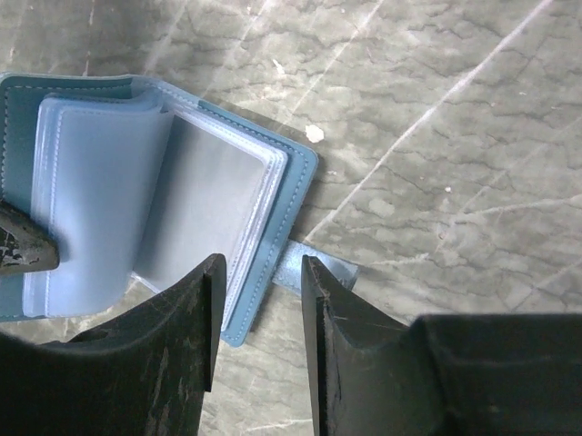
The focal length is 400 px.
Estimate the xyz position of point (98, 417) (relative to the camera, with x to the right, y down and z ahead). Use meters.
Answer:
(-0.027, 0.028, 0.055)

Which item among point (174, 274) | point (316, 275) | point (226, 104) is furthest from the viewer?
point (174, 274)

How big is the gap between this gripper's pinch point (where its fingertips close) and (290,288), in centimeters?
4.0

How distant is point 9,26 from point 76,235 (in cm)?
12.5

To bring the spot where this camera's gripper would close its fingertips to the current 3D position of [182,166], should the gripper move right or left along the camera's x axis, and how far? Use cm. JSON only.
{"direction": "left", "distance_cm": 3.9}

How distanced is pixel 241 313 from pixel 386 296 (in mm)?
68

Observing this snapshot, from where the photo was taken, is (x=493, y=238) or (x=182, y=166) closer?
(x=493, y=238)

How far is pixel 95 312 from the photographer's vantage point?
0.570 feet

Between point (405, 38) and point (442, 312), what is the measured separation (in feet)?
0.35

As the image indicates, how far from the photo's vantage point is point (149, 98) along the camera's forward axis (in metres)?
0.16

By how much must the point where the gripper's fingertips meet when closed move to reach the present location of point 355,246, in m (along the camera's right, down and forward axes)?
(0.038, -0.006, 0.019)

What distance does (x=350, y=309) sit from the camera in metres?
0.09

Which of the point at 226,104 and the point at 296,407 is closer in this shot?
the point at 226,104

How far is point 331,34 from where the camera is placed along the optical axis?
0.479 ft

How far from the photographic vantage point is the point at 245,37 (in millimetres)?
157

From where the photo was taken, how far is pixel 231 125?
16.4cm

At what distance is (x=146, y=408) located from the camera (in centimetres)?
6.6

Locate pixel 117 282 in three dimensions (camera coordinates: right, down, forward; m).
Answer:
(-0.080, 0.029, 0.179)

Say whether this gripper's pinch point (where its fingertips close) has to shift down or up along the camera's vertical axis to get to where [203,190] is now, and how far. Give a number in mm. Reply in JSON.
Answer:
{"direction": "up", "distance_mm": 31}

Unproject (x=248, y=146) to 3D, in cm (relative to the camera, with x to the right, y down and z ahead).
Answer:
(-1.8, -2.9, 16.2)

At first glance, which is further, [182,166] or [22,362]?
[182,166]

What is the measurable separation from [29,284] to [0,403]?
0.14m

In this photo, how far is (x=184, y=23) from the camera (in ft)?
0.53

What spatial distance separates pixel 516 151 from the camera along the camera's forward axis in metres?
0.14

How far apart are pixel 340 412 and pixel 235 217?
117 mm

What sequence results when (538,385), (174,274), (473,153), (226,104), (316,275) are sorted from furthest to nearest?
(174,274) → (226,104) → (473,153) → (316,275) → (538,385)

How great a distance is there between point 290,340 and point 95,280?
9.4cm
